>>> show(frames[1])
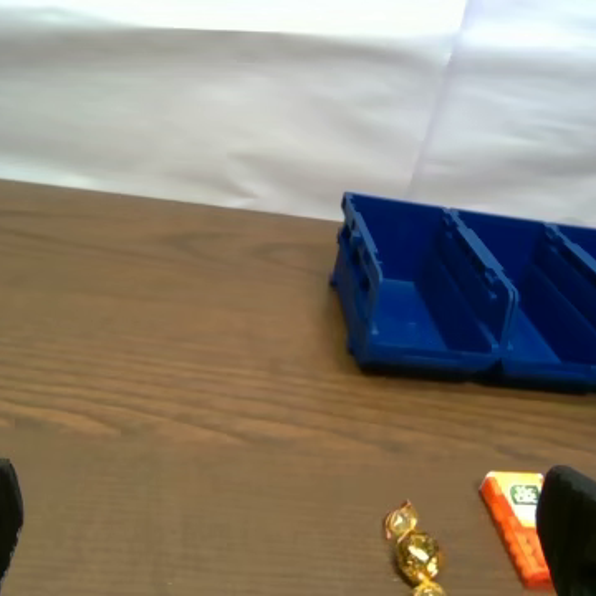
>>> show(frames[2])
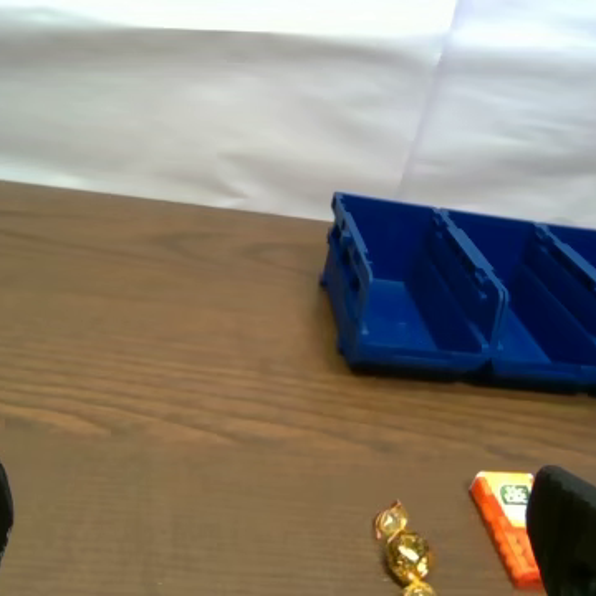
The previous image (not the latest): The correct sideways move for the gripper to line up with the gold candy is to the right.
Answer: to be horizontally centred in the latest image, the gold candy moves left.
